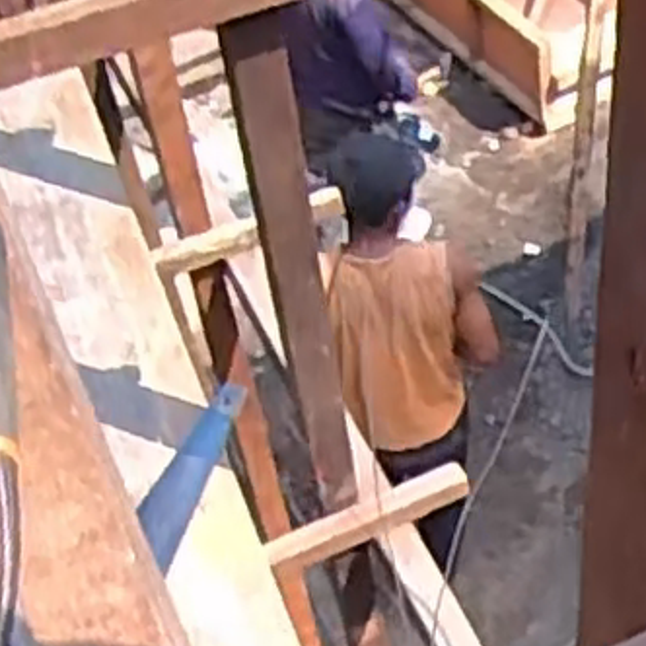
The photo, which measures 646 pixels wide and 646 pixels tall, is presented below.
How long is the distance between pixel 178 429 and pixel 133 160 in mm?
590

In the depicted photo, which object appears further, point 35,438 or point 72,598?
point 35,438

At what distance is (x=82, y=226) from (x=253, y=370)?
1.153 ft

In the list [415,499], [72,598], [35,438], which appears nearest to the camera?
[72,598]

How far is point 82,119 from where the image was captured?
2.06 m

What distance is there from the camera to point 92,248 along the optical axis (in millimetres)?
1913

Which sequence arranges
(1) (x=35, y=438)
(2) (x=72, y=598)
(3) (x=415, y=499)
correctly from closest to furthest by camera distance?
(2) (x=72, y=598) → (1) (x=35, y=438) → (3) (x=415, y=499)

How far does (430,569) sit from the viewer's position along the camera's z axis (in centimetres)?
158.0

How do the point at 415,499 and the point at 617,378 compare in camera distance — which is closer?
the point at 617,378

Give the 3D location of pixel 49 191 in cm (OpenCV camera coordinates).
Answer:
(-41.6, -19.8, 199.5)

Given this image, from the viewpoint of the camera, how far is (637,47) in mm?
395

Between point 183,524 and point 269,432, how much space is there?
0.62 meters

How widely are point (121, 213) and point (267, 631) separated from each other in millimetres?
820

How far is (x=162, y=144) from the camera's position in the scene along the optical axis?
1801 millimetres

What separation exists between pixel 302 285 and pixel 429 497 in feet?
1.28

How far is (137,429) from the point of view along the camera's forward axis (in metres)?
1.64

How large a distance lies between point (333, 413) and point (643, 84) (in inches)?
42.14

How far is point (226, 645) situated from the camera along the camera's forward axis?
1363 millimetres

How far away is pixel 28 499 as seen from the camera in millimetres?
499

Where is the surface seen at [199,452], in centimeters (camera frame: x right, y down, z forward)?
(-16.0, 17.0, 163.7)

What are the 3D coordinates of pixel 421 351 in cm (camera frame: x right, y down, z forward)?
(21.6, 6.2, 272.5)

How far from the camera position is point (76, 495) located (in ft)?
1.63
